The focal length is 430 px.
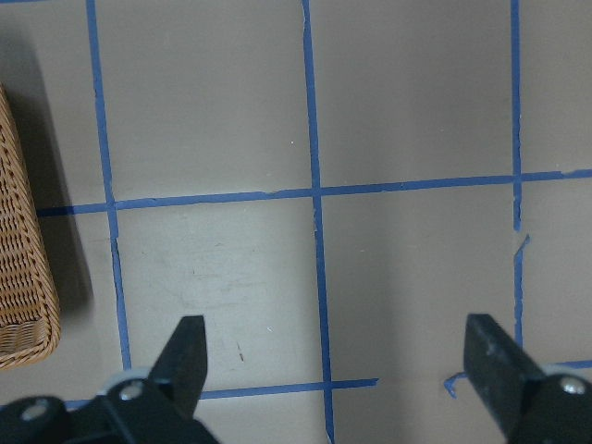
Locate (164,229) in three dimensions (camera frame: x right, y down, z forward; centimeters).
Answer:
(-16.1, 1.1, 50.2)

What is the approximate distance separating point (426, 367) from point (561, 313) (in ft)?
0.588

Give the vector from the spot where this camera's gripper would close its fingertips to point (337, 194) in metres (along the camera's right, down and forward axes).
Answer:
(0.028, -0.069, 0.346)

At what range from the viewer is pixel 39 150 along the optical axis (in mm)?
487

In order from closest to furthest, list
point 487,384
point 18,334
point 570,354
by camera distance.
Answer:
point 487,384 → point 18,334 → point 570,354

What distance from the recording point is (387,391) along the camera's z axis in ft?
1.746

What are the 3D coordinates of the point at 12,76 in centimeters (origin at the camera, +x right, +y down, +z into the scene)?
(-32.3, -16.0, 47.7)

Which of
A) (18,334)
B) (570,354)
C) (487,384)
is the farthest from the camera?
(570,354)

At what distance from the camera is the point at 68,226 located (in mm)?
497

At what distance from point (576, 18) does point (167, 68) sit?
47.0 cm

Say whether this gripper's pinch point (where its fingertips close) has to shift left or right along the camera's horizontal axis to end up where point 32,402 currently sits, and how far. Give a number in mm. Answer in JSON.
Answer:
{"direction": "left", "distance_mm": 70}

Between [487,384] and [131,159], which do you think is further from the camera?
[131,159]

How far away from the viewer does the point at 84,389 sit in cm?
51.8

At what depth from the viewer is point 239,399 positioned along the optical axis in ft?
1.726

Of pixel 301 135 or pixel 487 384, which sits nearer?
pixel 487 384

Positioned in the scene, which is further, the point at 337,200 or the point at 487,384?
the point at 337,200

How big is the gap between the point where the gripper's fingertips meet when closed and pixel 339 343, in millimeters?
382

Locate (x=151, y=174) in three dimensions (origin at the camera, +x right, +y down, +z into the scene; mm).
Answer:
(-174, -53, 494)

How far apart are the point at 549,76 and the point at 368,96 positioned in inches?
8.38

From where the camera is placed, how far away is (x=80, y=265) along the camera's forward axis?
502 millimetres

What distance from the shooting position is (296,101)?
19.38 inches

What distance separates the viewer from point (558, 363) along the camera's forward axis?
53.7 centimetres

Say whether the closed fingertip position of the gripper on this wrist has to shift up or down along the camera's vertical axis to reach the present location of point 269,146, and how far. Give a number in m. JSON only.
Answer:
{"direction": "up", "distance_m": 0.123}

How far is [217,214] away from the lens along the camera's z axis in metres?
0.502

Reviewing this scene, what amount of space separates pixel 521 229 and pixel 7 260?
0.587m

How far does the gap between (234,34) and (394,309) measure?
0.368 m

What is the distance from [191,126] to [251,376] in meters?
0.305
